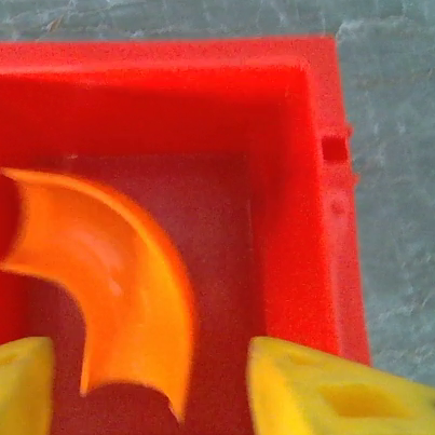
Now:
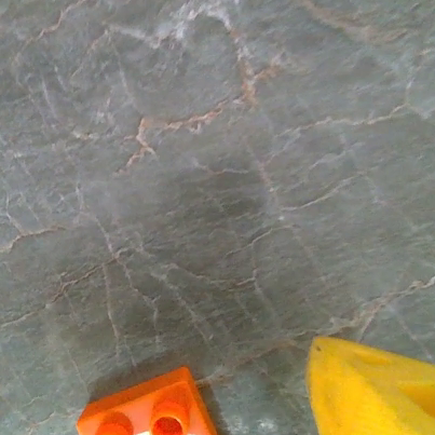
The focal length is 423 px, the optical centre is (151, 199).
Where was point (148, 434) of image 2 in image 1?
out of view
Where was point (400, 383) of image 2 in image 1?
on the gripper
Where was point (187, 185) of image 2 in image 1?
out of view
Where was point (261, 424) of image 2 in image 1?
out of view
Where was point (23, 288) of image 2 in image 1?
out of view
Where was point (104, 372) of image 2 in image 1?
out of view
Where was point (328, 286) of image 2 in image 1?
out of view
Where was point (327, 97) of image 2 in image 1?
out of view
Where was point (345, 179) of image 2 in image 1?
out of view
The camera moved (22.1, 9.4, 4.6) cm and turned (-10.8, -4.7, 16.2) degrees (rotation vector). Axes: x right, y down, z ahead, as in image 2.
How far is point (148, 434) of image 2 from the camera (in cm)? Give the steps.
Match in image 1: out of view, so can't triangulate
Depth by eye ≈ 10.6 cm
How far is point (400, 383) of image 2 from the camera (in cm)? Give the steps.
Match in image 1: it moves with the camera, so can't triangulate
Depth by eye ≈ 7.0 cm
